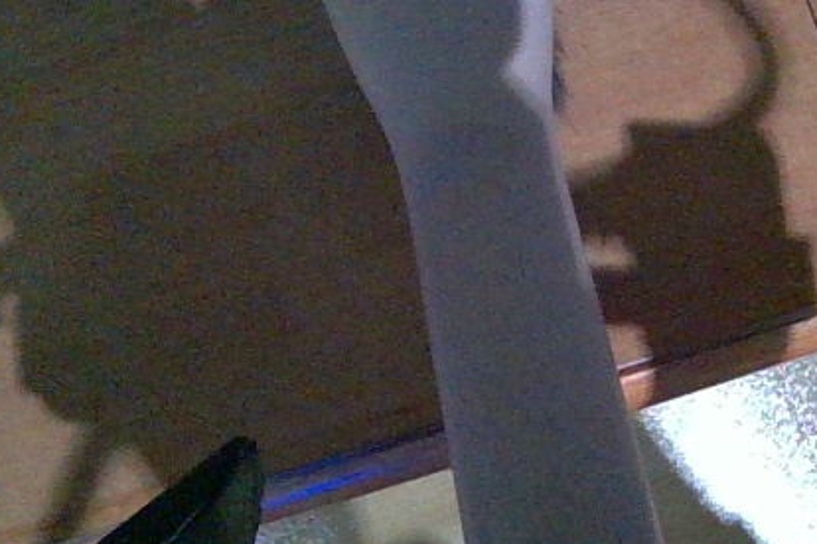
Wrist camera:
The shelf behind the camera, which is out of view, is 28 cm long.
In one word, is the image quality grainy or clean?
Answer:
Grainy.
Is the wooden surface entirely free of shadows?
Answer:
No, dark shadows fall across the wooden surface.
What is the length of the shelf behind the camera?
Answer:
The shelf behind the camera is 28 cm long.
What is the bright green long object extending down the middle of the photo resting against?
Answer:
The long object is grey, not green.
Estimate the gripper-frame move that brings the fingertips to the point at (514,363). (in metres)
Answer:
0.008 left, 0.011 up, 0.008 forward
